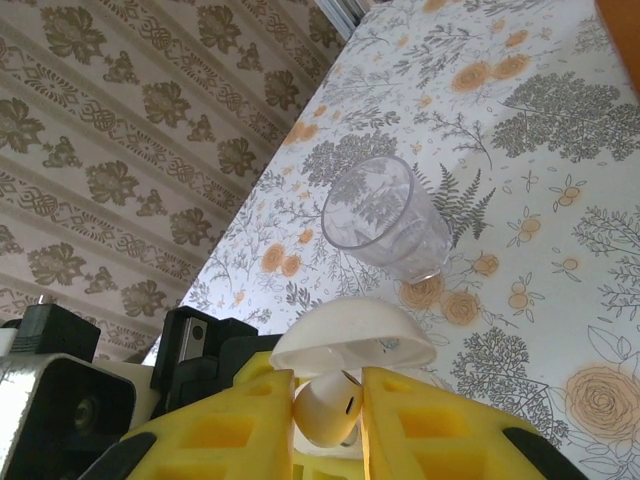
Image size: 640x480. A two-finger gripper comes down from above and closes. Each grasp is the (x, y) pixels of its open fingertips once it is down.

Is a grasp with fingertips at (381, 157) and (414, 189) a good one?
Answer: No

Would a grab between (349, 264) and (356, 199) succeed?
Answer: No

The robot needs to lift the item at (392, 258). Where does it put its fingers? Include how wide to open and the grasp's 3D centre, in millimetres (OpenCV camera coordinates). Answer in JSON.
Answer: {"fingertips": [[348, 270], [443, 203]], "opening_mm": 90, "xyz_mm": [54, -1, 300]}

